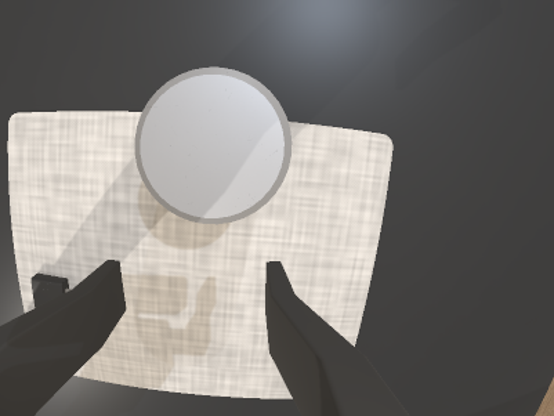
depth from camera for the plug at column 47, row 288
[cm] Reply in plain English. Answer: The plug at column 47, row 288 has a depth from the camera of 25.6 cm.
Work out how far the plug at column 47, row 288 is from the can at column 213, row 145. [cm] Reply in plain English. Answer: The actual distance between the plug at column 47, row 288 and the can at column 213, row 145 is close to 22.4 cm.
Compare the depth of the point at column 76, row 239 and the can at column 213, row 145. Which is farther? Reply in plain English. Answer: Of the point at column 76, row 239 and the can at column 213, row 145, the one farther from the camera is the point at column 76, row 239.
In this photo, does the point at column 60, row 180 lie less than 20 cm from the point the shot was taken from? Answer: nope
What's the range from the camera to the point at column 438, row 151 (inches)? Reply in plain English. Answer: In camera coordinates, the point at column 438, row 151 has a depth of 11.0 in.
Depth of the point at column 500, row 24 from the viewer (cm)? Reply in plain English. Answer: The z-distance from the camera to the point at column 500, row 24 is 25.8 cm.
